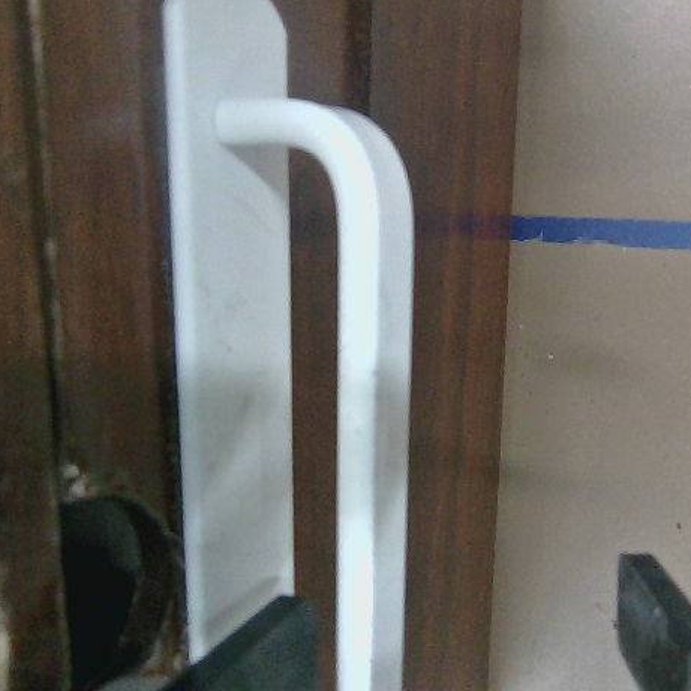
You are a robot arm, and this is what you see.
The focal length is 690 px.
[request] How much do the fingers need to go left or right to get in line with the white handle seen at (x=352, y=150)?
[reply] 0.8 in to the left
